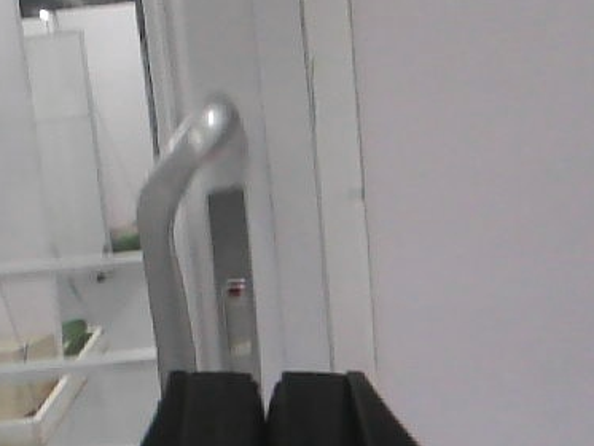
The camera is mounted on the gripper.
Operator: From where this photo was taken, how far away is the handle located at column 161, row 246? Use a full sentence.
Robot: The distance from the camera to the handle located at column 161, row 246 is 18.1 in.
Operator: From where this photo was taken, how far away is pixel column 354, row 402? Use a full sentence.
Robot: The distance from the camera to pixel column 354, row 402 is 4.2 in.
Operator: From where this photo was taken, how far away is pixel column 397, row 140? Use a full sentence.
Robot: The distance from the camera to pixel column 397, row 140 is 20.9 in.
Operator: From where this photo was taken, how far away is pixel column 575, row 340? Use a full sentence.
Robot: The distance from the camera to pixel column 575, row 340 is 22.3 in.
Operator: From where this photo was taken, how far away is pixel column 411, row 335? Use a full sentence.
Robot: The distance from the camera to pixel column 411, row 335 is 21.9 in.
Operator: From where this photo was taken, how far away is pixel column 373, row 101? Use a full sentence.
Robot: The distance from the camera to pixel column 373, row 101 is 20.3 in.
